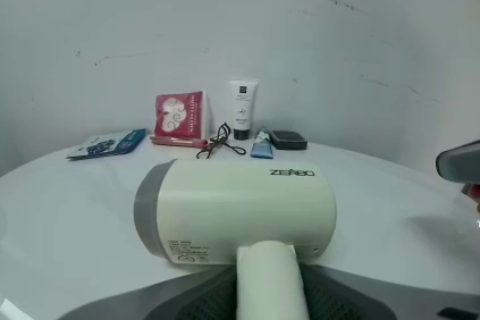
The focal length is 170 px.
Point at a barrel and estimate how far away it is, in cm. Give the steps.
Location: (242, 212)
Edges: (233, 162), (236, 252)
Apparent size = sqrt((236 - 233)^2 + (252 - 162)^2) = 90 px
Actual size: about 5.4 cm
Depth = focal length * actual size / apparent size = 170 * 5.4 / 90 = 10.2 cm
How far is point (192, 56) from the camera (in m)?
0.270
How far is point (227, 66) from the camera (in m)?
0.290
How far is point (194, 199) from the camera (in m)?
0.091
